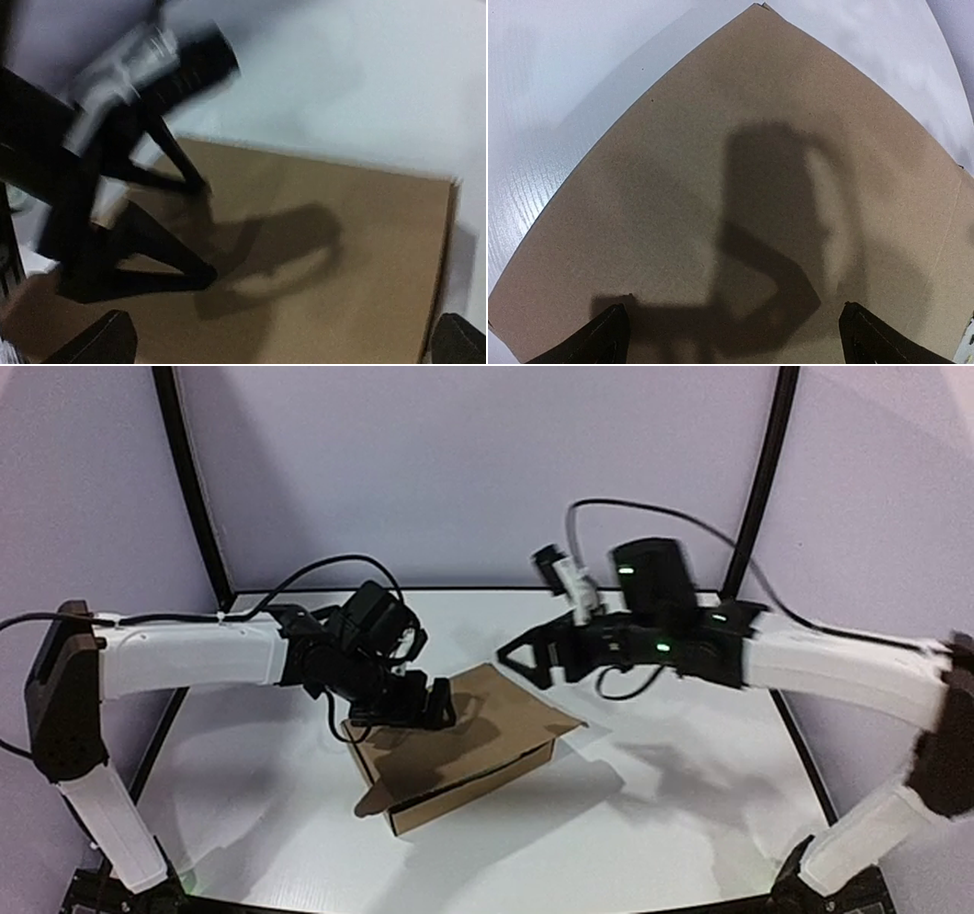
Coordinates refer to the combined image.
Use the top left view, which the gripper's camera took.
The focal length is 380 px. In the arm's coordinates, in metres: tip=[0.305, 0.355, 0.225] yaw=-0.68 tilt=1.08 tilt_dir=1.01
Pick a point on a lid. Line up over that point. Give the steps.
Lid: pixel (349, 257)
Going straight down, the gripper lands at: (330, 355)
Error right in the image: about 0.012 m
Error up in the image: about 0.060 m
Image right, in the arm's axes = (cos(yaw), sin(yaw)) = (cos(-0.68), sin(-0.68)) = (0.778, -0.629)
Image up, in the arm's axes = (-sin(yaw), cos(yaw)) = (0.629, 0.778)
Move = error right * image right + error up * image up = 0.012 * (0.778, -0.629) + 0.060 * (0.629, 0.778) = (0.047, 0.039) m
Goal = tip + move = (0.305, 0.355) + (0.047, 0.039) = (0.352, 0.394) m
Length of the move = sqrt(0.047^2 + 0.039^2) = 0.061 m
Already lined up (within 0.02 m)? 0.061 >= 0.02, so no
